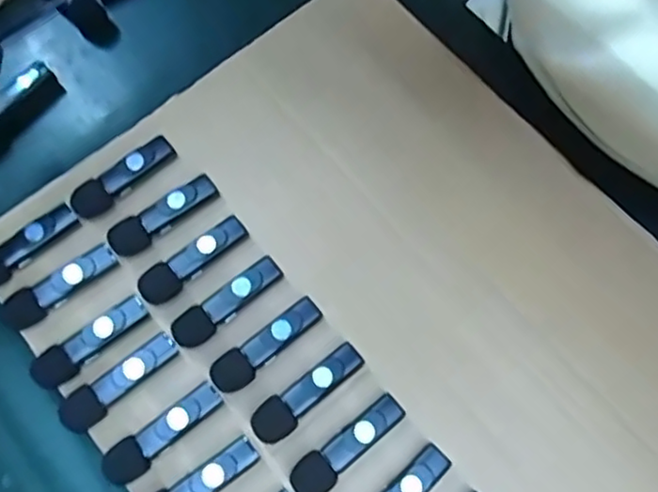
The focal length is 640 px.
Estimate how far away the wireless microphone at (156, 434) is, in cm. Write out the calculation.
Opposite edges: (106, 476), (218, 393)
Real span across the line of sight ≈ 7.0 cm
Span in the image = √((218 − 106)² + (476 − 393)²) = 139 px
Depth = focal length × real span ÷ span in the image = 640 × 7.0 ÷ 139 = 32.2 cm
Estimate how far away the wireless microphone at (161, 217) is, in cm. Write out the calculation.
Opposite edges: (112, 249), (212, 182)
Real span across the line of sight ≈ 6.7 cm
Span in the image = √((212 − 112)² + (249 − 182)²) = 120 px
Depth = focal length × real span ÷ span in the image = 640 × 6.7 ÷ 120 = 35.7 cm
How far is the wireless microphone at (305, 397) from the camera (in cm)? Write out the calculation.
Opposite edges: (257, 436), (352, 347)
Real span across the line of sight ≈ 6.6 cm
Span in the image = √((352 − 257)² + (436 − 347)²) = 130 px
Depth = focal length × real span ÷ span in the image = 640 × 6.6 ÷ 130 = 32.5 cm
